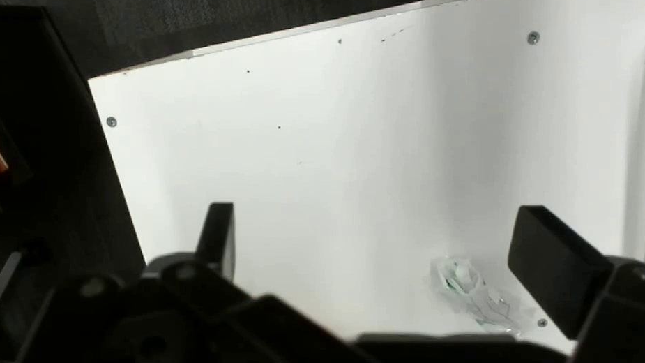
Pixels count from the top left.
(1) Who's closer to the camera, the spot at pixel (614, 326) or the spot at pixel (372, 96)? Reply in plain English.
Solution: Pretty sure it's the spot at pixel (614, 326).
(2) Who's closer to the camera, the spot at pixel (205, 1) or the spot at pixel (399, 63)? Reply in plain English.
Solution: Pretty sure it's the spot at pixel (399, 63).
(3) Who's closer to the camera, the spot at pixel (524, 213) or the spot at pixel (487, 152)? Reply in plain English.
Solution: Pretty sure it's the spot at pixel (524, 213).
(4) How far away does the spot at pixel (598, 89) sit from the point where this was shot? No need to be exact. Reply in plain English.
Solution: Estimated at 0.38 m.
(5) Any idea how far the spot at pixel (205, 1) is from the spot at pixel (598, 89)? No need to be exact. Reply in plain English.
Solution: I'd say 0.80 m.
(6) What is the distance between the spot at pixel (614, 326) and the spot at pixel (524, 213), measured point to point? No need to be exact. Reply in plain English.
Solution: Around 0.07 m.
